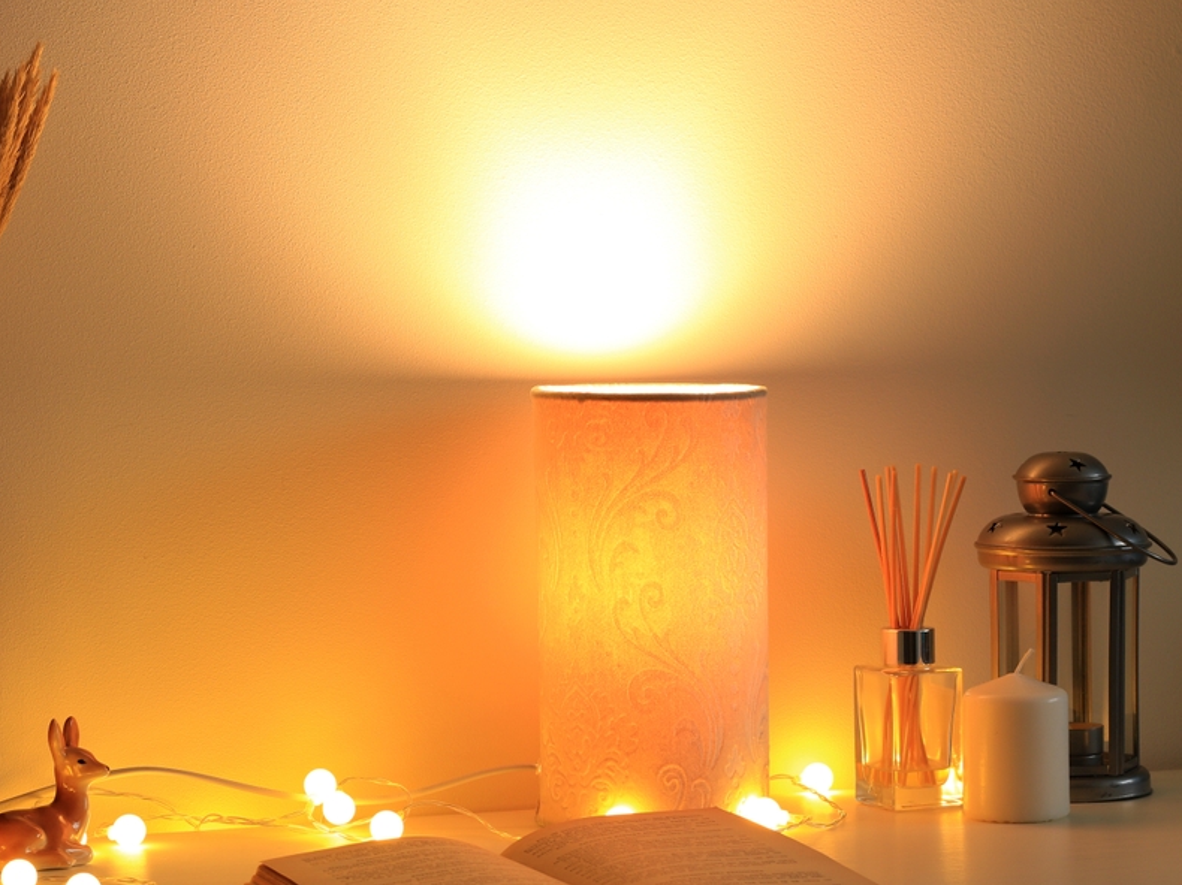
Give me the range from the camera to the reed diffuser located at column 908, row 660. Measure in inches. Estimated at 62.0 in.
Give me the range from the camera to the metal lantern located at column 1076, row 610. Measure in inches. Estimated at 63.7 in.
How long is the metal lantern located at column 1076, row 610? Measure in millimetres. It's 216 mm long.
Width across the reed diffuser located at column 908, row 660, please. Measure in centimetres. Roughly 6.5 cm.
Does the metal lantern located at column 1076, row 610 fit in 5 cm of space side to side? nope
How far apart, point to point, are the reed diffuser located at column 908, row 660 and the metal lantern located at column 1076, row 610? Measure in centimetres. Roughly 12.5 cm in a straight line.
